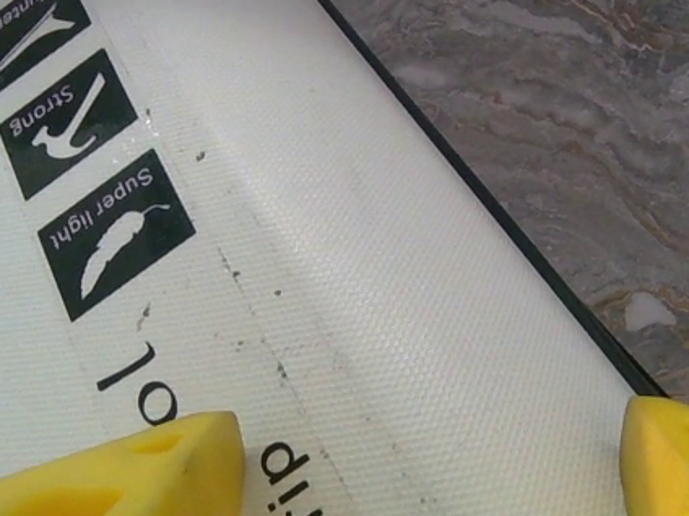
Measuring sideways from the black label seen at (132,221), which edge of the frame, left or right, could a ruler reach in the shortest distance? left
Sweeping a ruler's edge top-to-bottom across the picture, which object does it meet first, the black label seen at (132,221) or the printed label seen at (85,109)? the printed label
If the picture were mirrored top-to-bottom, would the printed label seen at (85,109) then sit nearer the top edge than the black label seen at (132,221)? no
